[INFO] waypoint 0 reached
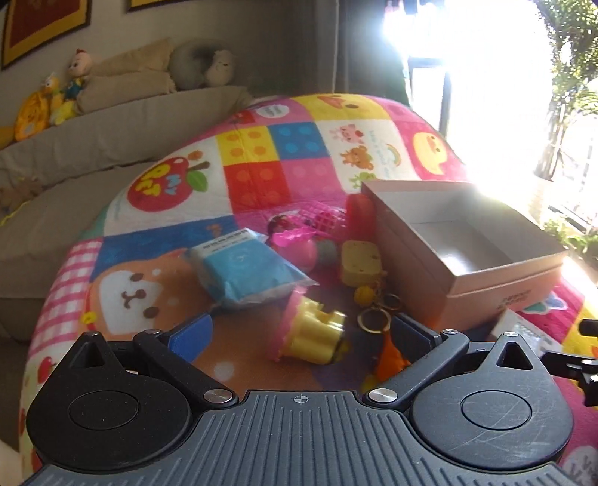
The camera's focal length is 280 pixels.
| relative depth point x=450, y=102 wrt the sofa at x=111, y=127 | 1337 mm. |
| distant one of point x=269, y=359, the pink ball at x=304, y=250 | The pink ball at x=304, y=250. |
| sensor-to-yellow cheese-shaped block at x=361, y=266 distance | 253 mm. |
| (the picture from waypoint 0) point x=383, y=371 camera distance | 172 mm. |
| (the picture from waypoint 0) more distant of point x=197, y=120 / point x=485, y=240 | Point x=197, y=120. |
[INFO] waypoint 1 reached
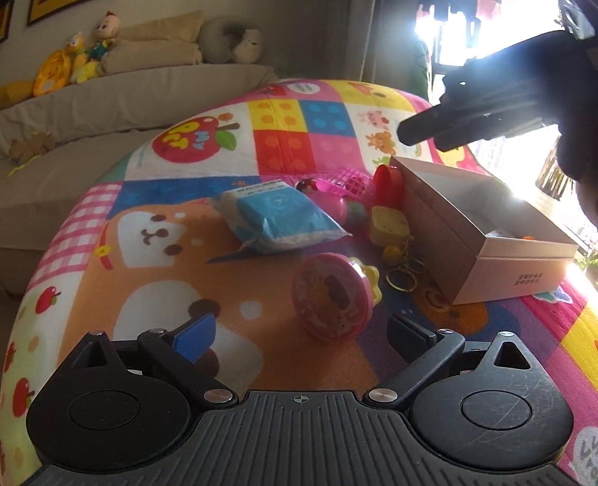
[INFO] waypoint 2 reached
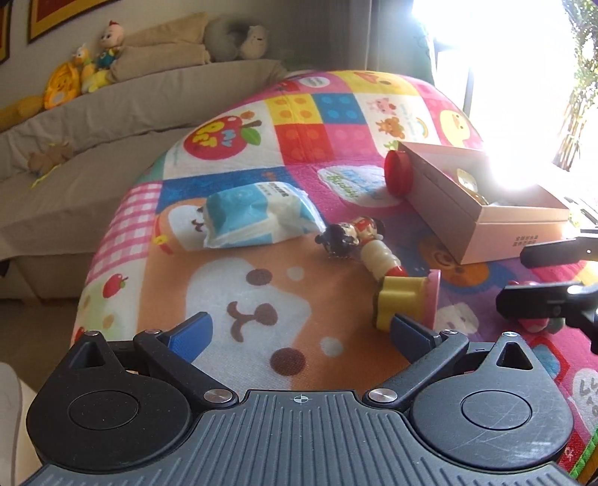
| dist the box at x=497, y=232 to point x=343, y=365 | 202 mm. |
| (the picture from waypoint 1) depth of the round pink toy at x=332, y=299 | 160 mm. |
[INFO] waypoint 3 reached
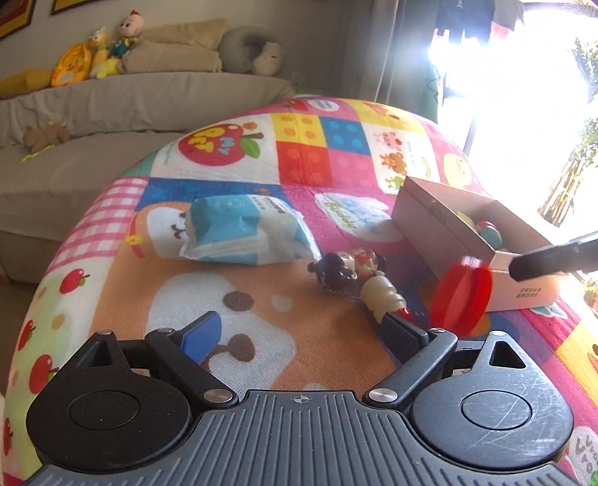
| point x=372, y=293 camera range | 202 mm. |
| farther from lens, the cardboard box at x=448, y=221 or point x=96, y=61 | Point x=96, y=61. |
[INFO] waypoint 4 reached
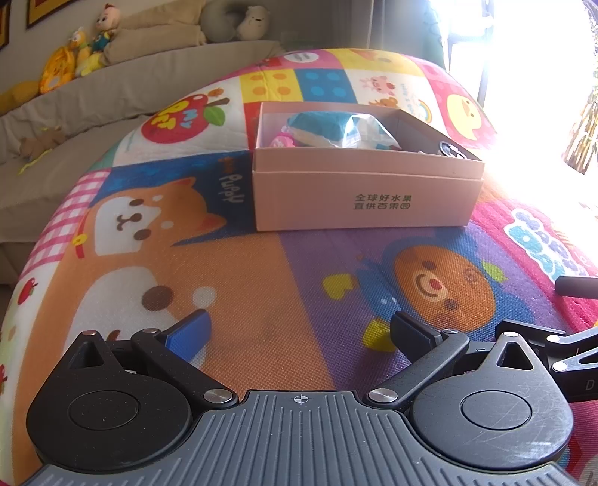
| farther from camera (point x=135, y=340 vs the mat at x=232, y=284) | The mat at x=232, y=284. |
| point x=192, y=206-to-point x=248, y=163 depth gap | 79 mm. |
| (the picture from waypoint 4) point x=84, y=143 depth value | 744 mm. |
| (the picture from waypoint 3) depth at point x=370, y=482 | 35 mm. |
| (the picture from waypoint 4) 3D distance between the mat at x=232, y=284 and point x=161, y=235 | 87 mm. |
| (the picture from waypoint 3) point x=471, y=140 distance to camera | 2348 mm. |
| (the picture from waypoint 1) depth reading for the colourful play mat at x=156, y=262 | 214 mm. |
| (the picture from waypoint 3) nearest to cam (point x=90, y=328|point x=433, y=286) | Point x=90, y=328. |
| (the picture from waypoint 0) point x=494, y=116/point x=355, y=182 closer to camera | Point x=355, y=182. |
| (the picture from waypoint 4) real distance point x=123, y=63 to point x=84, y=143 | 403 mm. |
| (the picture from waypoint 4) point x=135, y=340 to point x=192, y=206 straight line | 188 mm. |
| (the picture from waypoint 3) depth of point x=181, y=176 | 371 mm. |
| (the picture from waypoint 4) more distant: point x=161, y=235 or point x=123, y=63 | Point x=123, y=63. |
